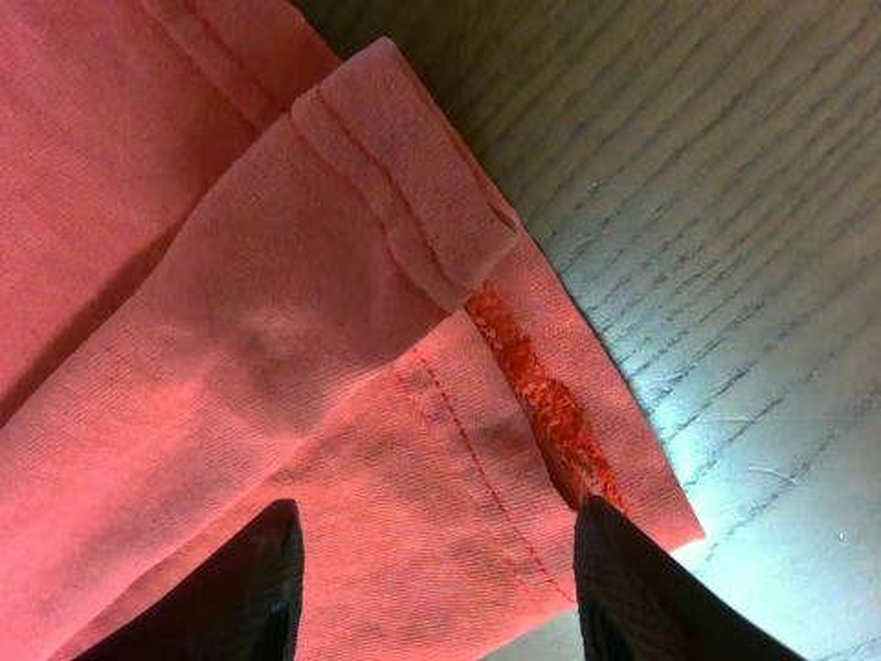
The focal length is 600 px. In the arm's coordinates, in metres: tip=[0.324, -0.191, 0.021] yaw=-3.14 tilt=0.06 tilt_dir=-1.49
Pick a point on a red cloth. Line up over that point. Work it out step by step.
Red cloth: at (112, 393)
Going straight down, the gripper lands at: (436, 440)
Offset right in the image ≈ -0.063 m
Offset up in the image ≈ 0.012 m
Image right, in the arm's axes = (cos(yaw), sin(yaw)) = (cos(-3.14), sin(-3.14)) = (-1.000, -0.002)
Image up, in the arm's axes = (-sin(yaw), cos(yaw)) = (0.002, -1.000)
Move = offset right × image right + offset up × image up = -0.063 × (-1.000, -0.002) + 0.012 × (0.002, -1.000) = (0.063, -0.012) m
New position = tip + move = (0.324, -0.191) + (0.063, -0.012) = (0.387, -0.203) m
Length of the move = √(0.063² + (-0.012)²) = 0.064 m
Lined up before the move (within 0.02 m)? 0.064 ≥ 0.02, so no
